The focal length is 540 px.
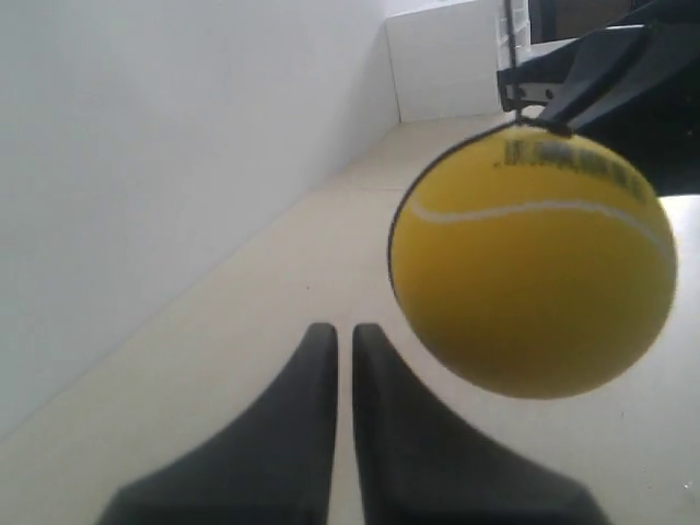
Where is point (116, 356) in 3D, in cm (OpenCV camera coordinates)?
(-24.4, 12.4, 57.2)

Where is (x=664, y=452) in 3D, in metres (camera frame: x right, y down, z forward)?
(0.197, 0.133, 0.339)

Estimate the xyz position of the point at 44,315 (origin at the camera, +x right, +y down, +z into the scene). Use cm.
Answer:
(-28.8, 7.3, 51.7)

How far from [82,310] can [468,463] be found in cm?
56.9

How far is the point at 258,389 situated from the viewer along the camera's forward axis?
47.2 centimetres

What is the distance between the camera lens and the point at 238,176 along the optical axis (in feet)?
2.473

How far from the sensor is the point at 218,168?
2.347 feet

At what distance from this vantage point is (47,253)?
51.6 cm

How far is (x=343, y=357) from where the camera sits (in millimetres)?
492

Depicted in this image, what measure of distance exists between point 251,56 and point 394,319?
1.470 ft

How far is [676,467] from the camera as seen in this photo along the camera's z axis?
328 millimetres

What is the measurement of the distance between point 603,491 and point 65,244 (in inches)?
19.57

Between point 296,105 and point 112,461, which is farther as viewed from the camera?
point 296,105

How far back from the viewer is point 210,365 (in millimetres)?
518

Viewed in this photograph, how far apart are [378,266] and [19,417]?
0.386 metres

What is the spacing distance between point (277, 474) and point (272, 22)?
0.821m

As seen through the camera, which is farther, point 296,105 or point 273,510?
point 296,105

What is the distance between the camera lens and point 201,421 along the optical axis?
0.450 meters

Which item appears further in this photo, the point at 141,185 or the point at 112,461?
the point at 141,185

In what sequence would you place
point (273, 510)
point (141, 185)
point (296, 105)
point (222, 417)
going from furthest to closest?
point (296, 105) → point (141, 185) → point (222, 417) → point (273, 510)

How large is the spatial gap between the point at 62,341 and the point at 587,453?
473 mm

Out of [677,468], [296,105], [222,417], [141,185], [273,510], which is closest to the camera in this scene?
[273,510]

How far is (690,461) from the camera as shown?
0.330 m
